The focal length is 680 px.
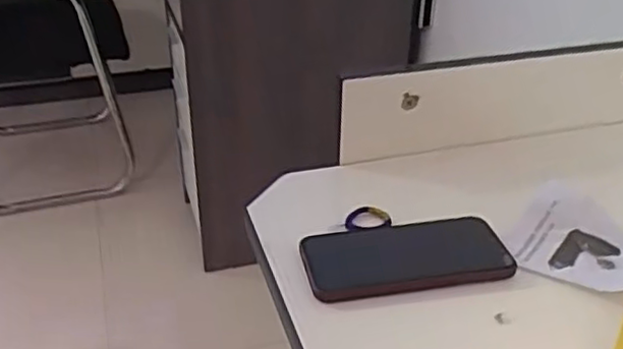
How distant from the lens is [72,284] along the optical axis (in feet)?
6.830

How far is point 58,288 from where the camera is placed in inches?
81.73

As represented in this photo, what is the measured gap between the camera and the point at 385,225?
603 mm

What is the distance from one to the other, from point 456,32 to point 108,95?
1.356m

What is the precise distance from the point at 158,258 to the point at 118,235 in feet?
0.475

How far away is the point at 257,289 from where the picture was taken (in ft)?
6.762

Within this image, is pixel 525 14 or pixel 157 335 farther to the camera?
pixel 157 335

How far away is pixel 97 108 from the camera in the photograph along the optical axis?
7.864 ft

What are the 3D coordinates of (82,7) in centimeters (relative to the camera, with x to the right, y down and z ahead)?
(-66.5, -48.4, 196.7)

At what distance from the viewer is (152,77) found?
2635 millimetres

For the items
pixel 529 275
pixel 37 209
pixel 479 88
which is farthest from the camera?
pixel 37 209

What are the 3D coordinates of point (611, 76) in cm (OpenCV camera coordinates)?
(32.2, -10.5, 75.1)

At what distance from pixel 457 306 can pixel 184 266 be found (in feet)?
5.593

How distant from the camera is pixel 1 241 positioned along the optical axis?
80.65 inches

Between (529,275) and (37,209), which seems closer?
(529,275)

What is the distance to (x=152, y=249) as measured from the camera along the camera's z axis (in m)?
2.132

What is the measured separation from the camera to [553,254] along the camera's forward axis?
568mm

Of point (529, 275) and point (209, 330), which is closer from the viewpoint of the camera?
point (529, 275)

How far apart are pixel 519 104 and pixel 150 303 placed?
163.4 cm

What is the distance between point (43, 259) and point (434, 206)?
1712 millimetres

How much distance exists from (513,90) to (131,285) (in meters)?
1.653

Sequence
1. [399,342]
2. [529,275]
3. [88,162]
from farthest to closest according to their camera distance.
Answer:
[88,162], [529,275], [399,342]

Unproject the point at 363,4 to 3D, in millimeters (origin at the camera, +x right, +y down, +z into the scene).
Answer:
(108, -352, 1430)
